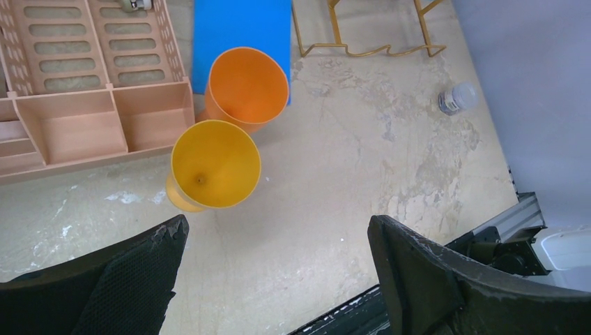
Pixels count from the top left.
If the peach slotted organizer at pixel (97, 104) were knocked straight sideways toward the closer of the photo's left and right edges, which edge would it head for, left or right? Left
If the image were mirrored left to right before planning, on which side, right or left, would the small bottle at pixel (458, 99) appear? Left
